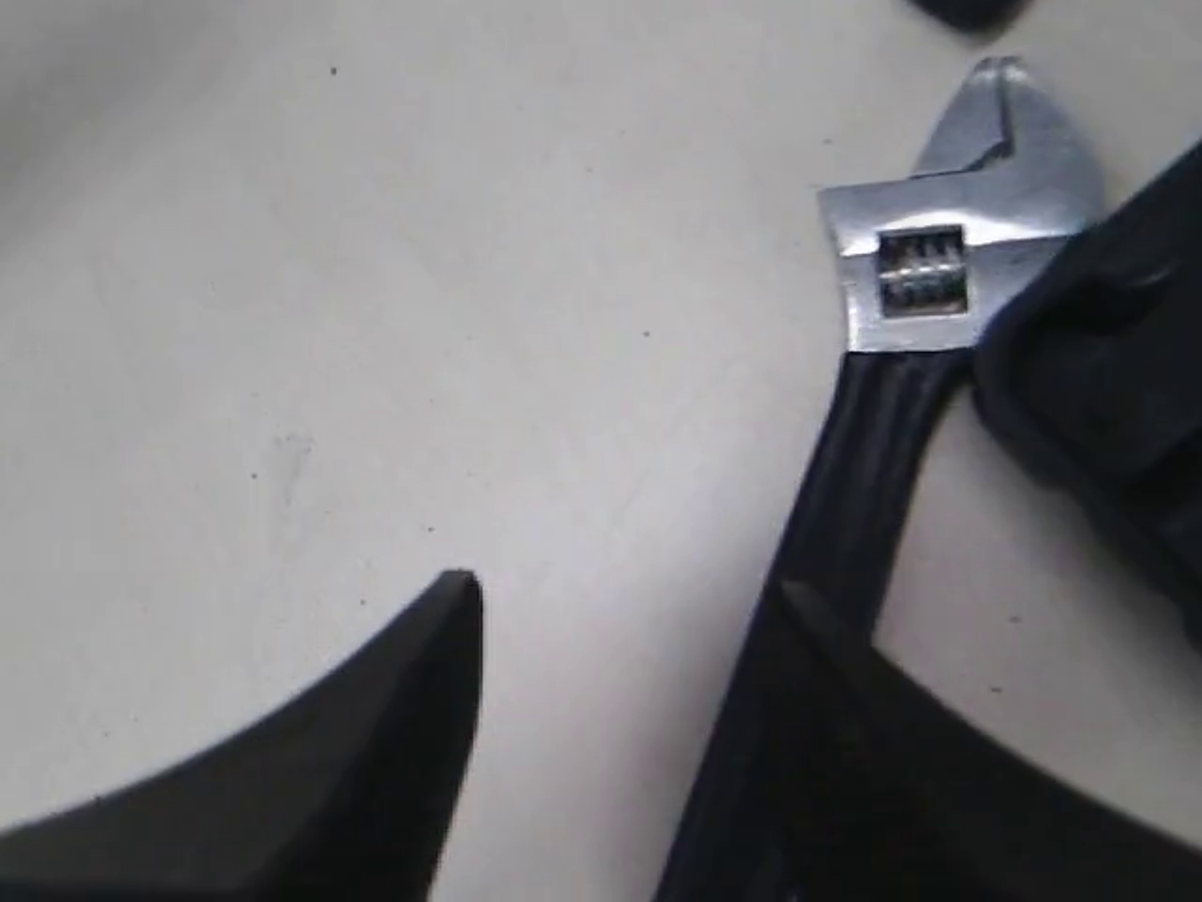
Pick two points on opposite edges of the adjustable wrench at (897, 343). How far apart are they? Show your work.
Real size ~ 16.5 cm
Edges: (685, 810), (1024, 66)
Size in the image = sqrt((1024 - 685)**2 + (810 - 66)**2) = 818 px
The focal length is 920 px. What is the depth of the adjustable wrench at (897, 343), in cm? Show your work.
Depth = focal length * real size / size in the image = 920 * 16.5 / 818 = 18.6 cm
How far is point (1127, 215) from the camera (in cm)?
16.9
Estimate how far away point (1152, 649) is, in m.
0.169
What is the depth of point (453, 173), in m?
0.219
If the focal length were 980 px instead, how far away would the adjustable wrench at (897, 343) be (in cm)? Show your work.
Depth = focal length * real size / size in the image = 980 * 16.5 / 818 = 19.8 cm
